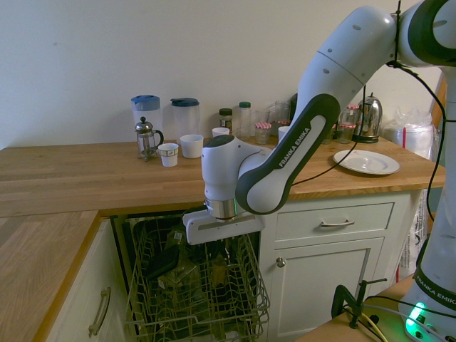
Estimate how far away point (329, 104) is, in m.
0.486
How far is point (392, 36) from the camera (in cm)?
47.1
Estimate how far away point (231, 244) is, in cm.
72.9
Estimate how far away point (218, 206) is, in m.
0.639
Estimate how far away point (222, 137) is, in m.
0.623
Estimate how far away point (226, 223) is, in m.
0.693
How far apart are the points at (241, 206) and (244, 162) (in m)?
0.102
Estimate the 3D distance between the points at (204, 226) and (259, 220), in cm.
13.7
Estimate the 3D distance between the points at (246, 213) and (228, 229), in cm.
6.4
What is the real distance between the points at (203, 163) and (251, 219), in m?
0.199
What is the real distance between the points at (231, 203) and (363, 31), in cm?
40.9
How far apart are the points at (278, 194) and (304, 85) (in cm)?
20.5
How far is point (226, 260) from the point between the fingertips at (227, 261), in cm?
2.0
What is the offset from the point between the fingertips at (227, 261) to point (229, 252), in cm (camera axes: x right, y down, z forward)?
0.4, -3.3, -2.7
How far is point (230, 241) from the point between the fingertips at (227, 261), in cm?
7.8
